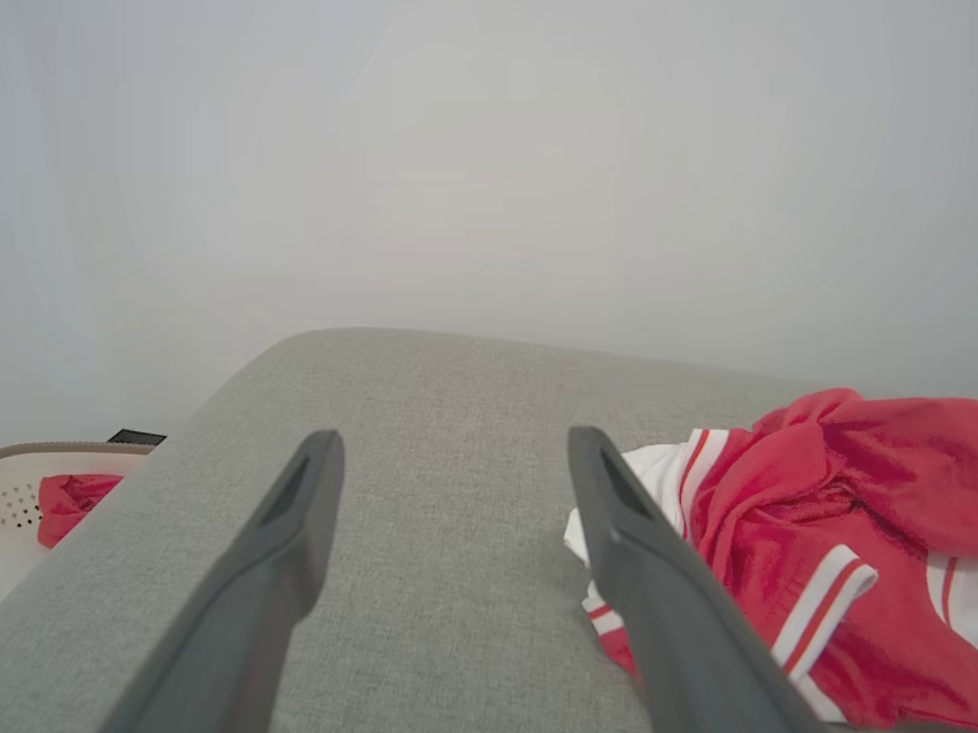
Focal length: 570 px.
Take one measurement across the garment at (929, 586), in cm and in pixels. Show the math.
Actual size ≈ 13.7 cm
Edge pixels: (912, 398), (943, 724)
Apparent size = √((943 − 912)² + (724 − 398)²) = 327 px
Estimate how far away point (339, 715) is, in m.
0.222
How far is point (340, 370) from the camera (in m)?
0.464
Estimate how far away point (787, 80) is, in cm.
53.9
